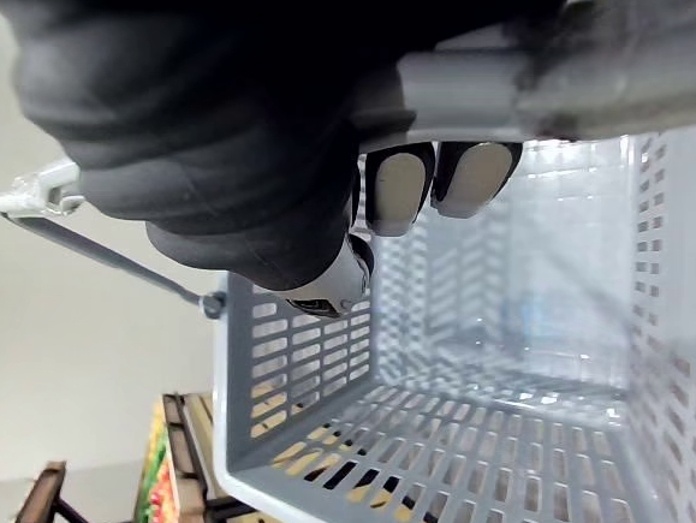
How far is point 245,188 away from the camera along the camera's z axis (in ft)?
0.196

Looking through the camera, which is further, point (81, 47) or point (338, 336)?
point (338, 336)

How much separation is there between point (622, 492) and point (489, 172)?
0.775 feet

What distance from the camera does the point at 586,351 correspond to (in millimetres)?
288

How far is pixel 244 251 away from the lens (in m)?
0.074

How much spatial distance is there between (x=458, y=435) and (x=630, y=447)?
111 mm

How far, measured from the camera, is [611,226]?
274 mm

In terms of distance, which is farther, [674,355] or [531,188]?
[531,188]

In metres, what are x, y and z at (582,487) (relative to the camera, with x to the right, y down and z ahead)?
(0.144, 0.139, 0.223)

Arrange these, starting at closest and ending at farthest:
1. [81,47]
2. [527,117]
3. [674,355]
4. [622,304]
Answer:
1. [81,47]
2. [527,117]
3. [674,355]
4. [622,304]

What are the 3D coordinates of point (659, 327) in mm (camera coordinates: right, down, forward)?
(184, 39, 220)

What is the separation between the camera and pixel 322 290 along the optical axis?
10.1 centimetres

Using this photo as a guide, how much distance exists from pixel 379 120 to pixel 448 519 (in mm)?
228

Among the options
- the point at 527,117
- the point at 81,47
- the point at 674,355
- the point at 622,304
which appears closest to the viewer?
the point at 81,47

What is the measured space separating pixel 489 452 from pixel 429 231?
191 millimetres

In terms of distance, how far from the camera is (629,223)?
0.269 metres

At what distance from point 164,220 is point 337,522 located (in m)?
0.214

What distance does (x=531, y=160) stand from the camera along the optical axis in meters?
0.298

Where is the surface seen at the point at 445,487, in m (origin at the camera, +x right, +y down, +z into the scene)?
(0.062, 0.145, 0.231)

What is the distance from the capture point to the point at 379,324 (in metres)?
0.379

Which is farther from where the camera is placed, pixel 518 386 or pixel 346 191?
pixel 518 386

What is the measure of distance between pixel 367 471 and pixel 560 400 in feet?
0.542

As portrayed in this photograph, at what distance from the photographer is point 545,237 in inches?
11.76
